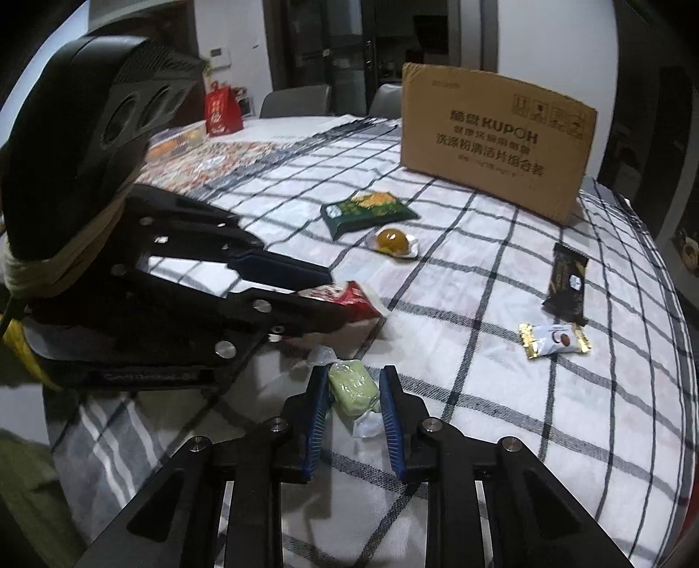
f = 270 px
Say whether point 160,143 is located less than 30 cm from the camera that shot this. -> no
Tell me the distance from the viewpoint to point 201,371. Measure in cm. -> 7.2
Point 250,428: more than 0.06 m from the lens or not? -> yes
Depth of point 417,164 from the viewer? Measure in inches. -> 12.4
